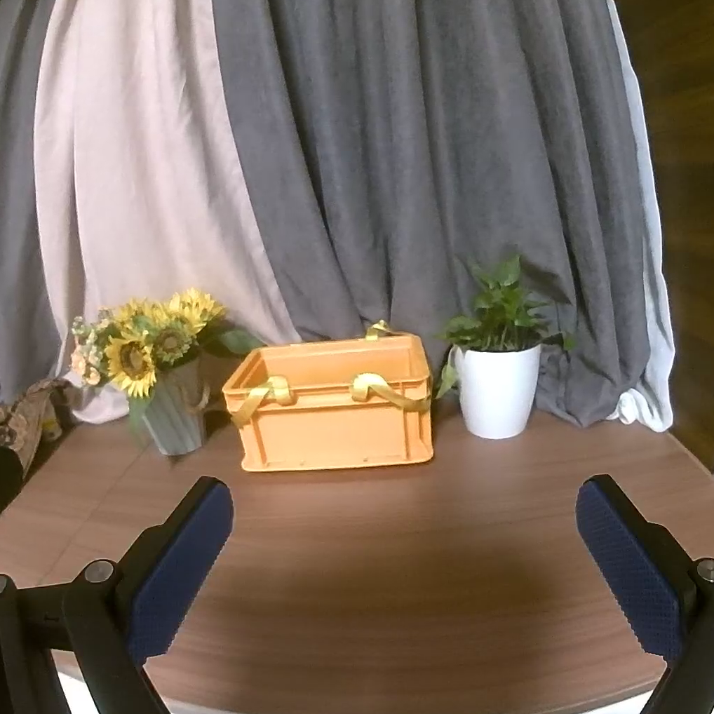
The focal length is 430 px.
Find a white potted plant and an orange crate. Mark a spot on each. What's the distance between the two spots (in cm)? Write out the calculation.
White potted plant: at (496, 346), depth ≈ 65.3 cm
Orange crate: at (348, 403), depth ≈ 58.1 cm
Offset across the image ≈ 23.0 cm
Depth offset = 65.3 − 58.1 = 7.2 cm
Total distance = √(offset across the image² + depth offset²) = √(23.0² + 7.2²) = 24.1 cm
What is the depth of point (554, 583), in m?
0.394
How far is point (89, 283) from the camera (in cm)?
69.1
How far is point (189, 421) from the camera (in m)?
0.663
